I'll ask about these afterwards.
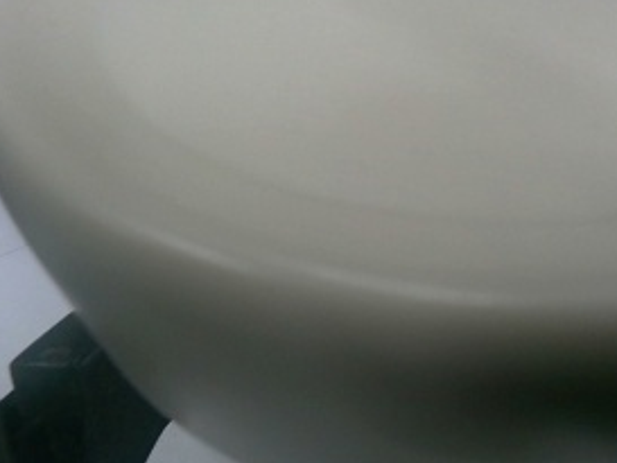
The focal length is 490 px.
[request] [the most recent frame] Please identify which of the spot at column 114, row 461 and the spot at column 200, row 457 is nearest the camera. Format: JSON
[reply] {"answer": "spot at column 114, row 461"}
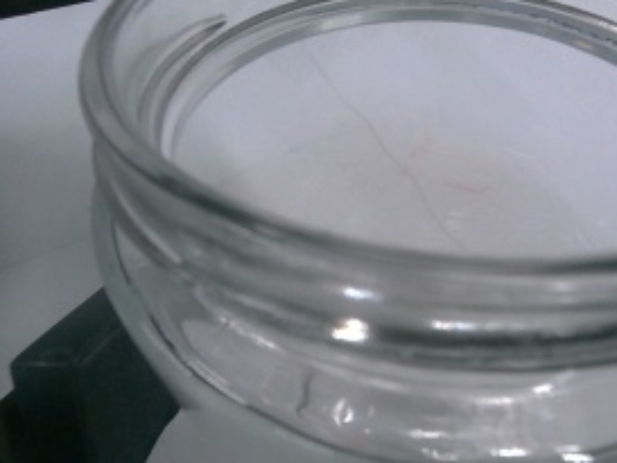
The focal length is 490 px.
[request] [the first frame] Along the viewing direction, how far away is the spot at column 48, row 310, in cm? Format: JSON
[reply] {"answer_cm": 20.4}
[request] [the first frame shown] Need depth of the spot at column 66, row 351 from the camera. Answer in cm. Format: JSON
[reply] {"answer_cm": 6.7}
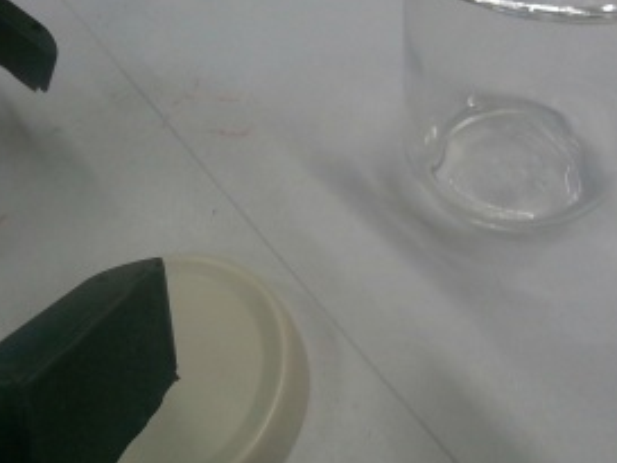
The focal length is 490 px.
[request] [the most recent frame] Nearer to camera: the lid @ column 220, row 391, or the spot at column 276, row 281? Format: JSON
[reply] {"answer": "lid @ column 220, row 391"}
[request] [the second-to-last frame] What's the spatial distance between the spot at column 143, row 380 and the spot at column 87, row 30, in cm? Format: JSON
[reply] {"answer_cm": 35.8}
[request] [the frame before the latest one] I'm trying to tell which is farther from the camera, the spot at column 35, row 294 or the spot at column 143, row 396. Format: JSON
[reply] {"answer": "spot at column 35, row 294"}
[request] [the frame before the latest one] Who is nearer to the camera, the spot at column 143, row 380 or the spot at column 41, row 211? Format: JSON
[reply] {"answer": "spot at column 143, row 380"}
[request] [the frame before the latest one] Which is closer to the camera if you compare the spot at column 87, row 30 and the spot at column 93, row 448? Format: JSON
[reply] {"answer": "spot at column 93, row 448"}
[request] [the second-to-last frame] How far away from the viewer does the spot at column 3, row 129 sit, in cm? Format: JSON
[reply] {"answer_cm": 29.9}
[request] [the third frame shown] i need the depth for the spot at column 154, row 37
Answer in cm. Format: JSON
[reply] {"answer_cm": 28.8}
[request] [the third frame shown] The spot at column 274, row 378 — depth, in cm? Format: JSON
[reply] {"answer_cm": 13.9}
